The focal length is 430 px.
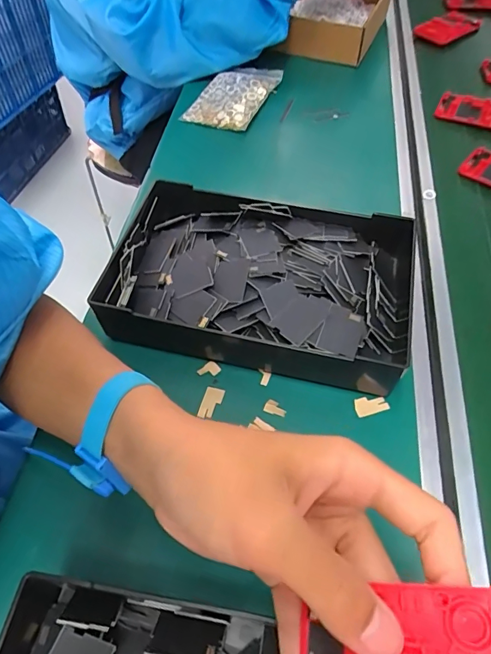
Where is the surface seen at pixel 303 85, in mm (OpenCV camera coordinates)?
(82, -342, 610)

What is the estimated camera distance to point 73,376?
0.268 metres

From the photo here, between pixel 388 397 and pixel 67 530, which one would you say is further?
pixel 388 397

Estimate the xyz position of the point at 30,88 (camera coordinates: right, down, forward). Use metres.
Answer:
(-0.671, -0.746, 1.347)

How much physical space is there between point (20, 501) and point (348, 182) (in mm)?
624

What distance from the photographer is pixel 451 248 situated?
53.6 centimetres

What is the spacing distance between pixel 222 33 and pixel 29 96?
102.8 cm

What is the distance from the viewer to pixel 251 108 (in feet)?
1.864

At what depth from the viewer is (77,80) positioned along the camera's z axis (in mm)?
842

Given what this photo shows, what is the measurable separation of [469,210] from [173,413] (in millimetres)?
463

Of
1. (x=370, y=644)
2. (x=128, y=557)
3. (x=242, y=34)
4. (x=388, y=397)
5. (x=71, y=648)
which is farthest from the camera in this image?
(x=242, y=34)

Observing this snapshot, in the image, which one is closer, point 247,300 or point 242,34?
point 247,300

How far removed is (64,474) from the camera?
330 mm

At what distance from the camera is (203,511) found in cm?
17.3

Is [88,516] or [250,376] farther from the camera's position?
[250,376]

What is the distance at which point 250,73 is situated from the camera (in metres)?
0.626

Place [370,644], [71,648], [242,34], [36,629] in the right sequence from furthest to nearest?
[242,34], [36,629], [71,648], [370,644]

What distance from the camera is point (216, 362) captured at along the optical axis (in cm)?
37.7

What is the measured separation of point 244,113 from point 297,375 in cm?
36.9

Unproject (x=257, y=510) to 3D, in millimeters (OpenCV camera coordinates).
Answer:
(5, 71, 166)

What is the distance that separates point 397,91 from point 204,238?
567 mm

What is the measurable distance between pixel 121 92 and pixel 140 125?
62 millimetres

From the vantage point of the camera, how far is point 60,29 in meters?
0.786
